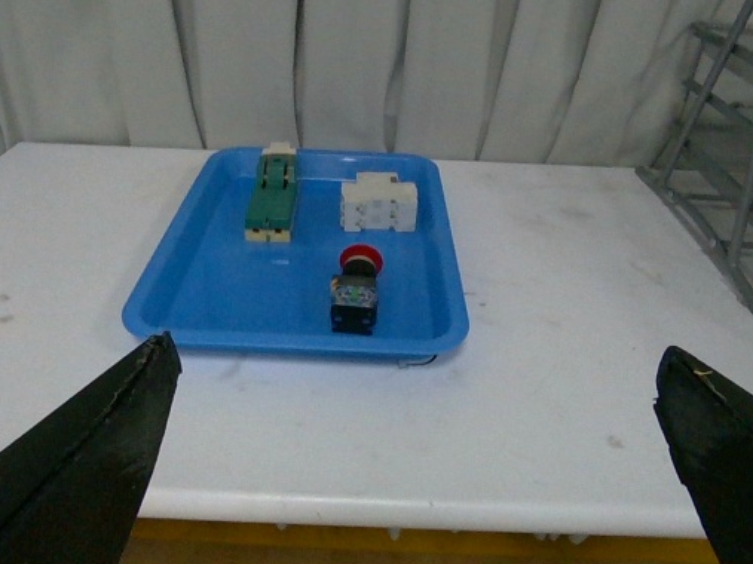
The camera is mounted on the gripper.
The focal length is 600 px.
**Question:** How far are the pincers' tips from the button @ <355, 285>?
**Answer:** 0.376 meters

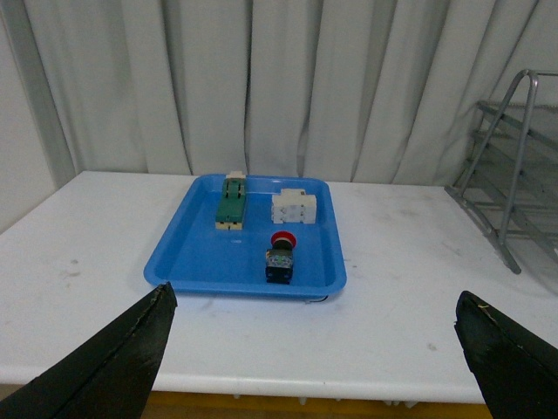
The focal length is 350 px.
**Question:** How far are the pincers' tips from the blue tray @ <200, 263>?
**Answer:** 0.428 meters

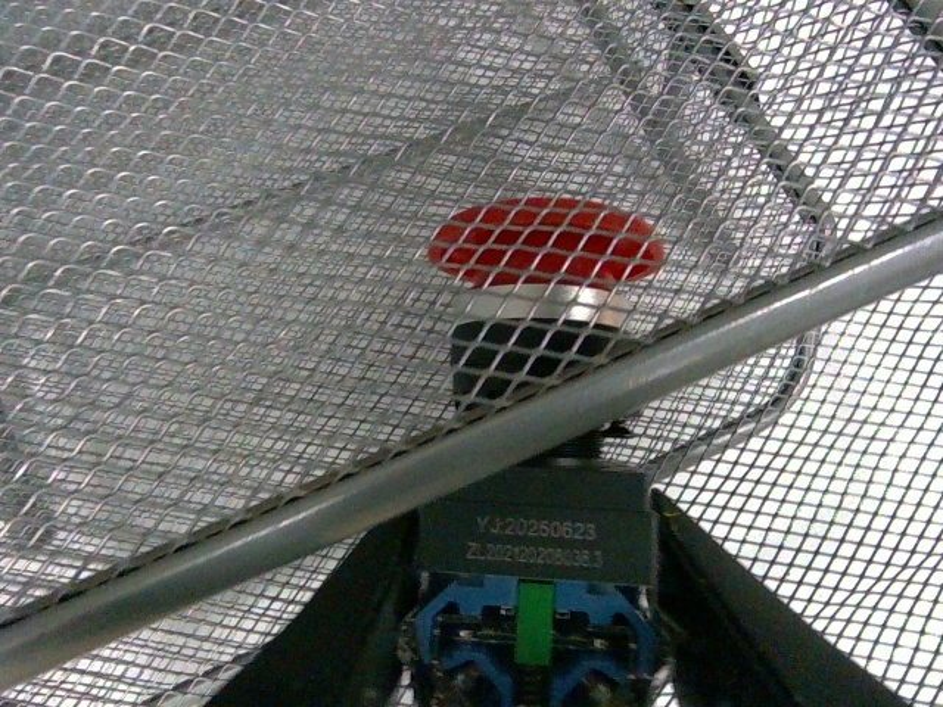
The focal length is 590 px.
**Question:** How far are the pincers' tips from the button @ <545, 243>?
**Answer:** 0.042 meters

